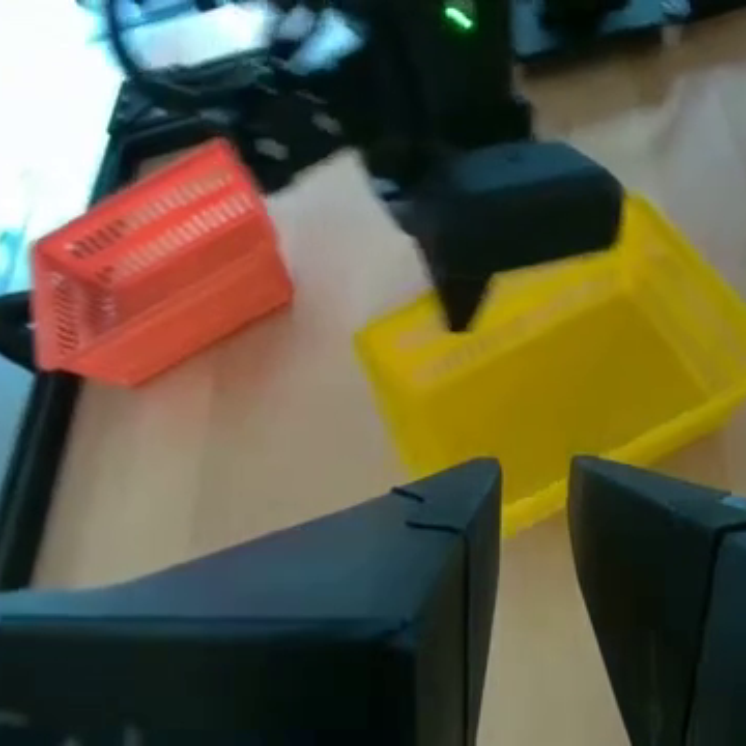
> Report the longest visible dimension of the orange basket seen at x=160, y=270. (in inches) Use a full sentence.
Tip to tip, the orange basket seen at x=160, y=270 measures about 6.6 in.
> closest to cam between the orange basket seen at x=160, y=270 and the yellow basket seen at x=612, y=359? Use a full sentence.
The orange basket seen at x=160, y=270 and the yellow basket seen at x=612, y=359 differ in depth, and the closer of them is the yellow basket.
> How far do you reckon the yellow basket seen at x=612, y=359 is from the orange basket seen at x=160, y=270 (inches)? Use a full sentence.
The distance from the yellow basket seen at x=612, y=359 to the orange basket seen at x=160, y=270 is 12.8 in.
